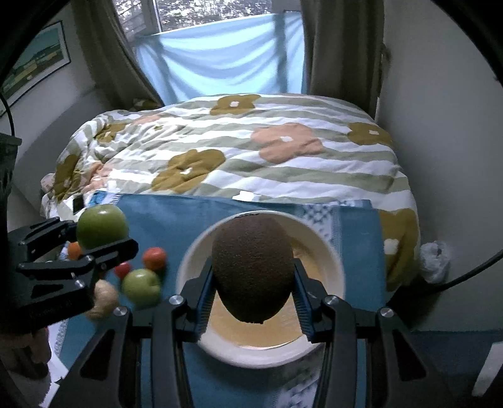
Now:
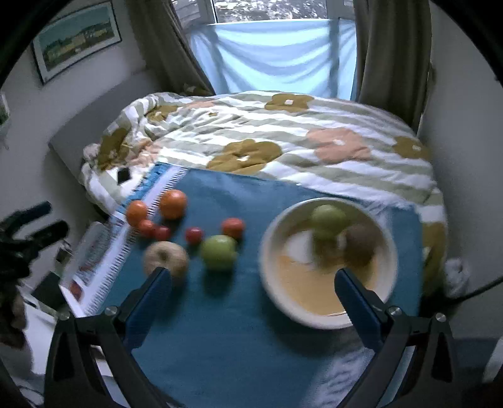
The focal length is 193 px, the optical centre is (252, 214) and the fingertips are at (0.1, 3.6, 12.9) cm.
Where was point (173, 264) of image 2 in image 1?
[102, 303]
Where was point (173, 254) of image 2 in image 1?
[101, 292]
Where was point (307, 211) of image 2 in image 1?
[226, 231]
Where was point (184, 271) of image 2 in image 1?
[113, 309]
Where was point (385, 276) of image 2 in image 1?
[332, 285]
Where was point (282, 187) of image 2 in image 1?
[207, 204]
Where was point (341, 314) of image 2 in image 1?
[283, 345]
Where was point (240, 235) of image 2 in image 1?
[163, 265]
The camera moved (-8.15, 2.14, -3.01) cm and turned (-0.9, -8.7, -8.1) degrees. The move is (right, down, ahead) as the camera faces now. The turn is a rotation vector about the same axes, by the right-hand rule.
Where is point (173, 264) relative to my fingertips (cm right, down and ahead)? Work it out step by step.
In image 1: (102, 303)
Lens distortion: too large to triangulate
Estimated depth ≈ 24.4 cm
Right of the camera ≈ -10.8 cm
Down from the camera ≈ 6.9 cm
Offset = (right, down, depth) - fingertips = (-10.8, 6.9, 24.4) - (0.1, 3.6, 12.9) = (-10.9, 3.3, 11.5) cm
Between the fingers? no
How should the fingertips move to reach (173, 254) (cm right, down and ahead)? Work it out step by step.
In image 1: (101, 292)
Lens distortion: too large to triangulate
Estimated depth ≈ 25.3 cm
Right of the camera ≈ -11.2 cm
Down from the camera ≈ 5.6 cm
Offset = (right, down, depth) - fingertips = (-11.2, 5.6, 25.3) - (0.1, 3.6, 12.9) = (-11.3, 2.0, 12.4) cm
Between the fingers? no
